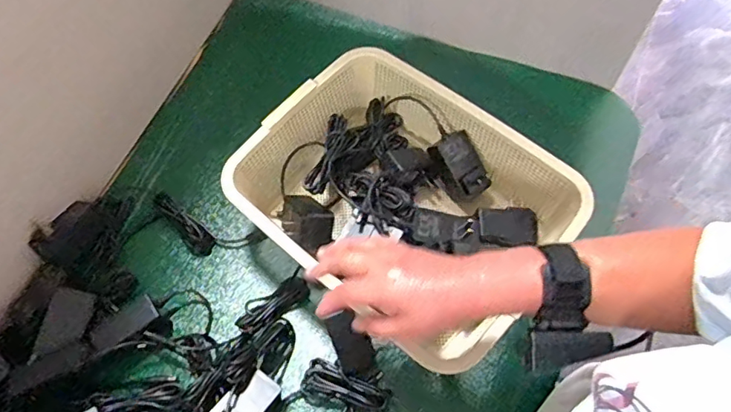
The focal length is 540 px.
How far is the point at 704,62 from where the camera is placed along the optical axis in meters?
1.73

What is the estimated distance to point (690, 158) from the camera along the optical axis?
5.042 feet

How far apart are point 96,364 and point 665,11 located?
190.1 cm

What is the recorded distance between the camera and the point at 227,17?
0.83 m

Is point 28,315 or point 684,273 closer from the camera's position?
point 684,273

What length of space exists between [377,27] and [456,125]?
251mm

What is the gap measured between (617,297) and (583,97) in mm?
428

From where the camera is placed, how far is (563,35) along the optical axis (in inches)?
27.75

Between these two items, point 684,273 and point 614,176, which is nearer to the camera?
point 684,273

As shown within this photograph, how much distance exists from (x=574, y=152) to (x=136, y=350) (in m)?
0.66

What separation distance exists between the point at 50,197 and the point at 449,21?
0.57 m

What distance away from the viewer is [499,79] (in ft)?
2.63

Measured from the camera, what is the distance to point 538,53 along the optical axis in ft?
2.45

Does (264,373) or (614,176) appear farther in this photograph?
(614,176)

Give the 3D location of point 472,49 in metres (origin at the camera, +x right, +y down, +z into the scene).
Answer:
(0.157, -0.229, 0.788)

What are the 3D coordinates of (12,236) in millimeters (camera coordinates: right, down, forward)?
(-402, 34, 613)

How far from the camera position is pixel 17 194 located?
2.075 ft

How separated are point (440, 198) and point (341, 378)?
25.2 centimetres

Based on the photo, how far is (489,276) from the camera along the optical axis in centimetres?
42.5

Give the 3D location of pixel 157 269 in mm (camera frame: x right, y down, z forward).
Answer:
(-256, 78, 660)

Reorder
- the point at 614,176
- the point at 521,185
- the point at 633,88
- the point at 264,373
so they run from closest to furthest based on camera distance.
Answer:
the point at 264,373, the point at 521,185, the point at 614,176, the point at 633,88

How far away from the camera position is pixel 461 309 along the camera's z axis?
0.42 meters

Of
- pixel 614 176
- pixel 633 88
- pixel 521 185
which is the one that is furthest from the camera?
pixel 633 88
